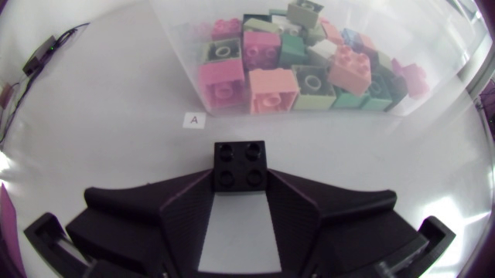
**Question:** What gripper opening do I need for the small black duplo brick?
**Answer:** 0.031 m

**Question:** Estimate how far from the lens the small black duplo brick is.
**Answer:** 0.100 m

